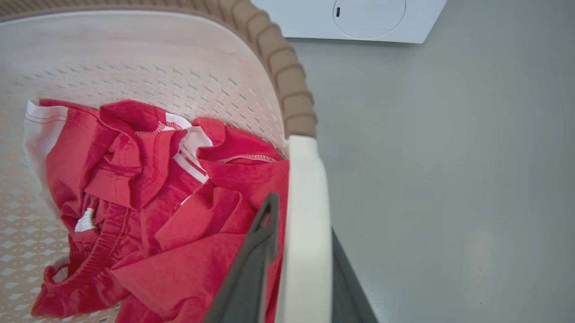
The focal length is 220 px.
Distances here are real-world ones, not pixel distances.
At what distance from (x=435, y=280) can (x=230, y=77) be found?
19.2 centimetres

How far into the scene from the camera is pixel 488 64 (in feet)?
0.481

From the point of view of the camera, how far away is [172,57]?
128 mm

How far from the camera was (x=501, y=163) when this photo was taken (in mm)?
144

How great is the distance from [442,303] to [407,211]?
0.067 m

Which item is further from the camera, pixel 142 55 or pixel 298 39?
pixel 298 39

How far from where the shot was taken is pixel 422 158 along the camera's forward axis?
0.158 meters

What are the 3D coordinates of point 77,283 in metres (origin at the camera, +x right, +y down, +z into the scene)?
(-0.164, 0.084, 0.165)

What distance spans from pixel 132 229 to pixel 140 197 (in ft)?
0.091

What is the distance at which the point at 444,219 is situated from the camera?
15.4cm

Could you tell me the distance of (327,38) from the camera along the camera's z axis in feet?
0.615

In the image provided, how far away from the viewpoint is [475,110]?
147mm

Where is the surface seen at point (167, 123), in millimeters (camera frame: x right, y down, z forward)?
(-92, -42, 170)

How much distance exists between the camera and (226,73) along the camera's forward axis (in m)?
0.126

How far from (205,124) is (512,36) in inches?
8.83

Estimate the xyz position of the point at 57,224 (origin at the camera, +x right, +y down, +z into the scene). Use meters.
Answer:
(-0.199, 0.041, 0.184)

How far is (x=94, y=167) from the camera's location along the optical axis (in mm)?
171

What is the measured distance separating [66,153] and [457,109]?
0.972 feet

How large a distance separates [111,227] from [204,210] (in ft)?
0.283
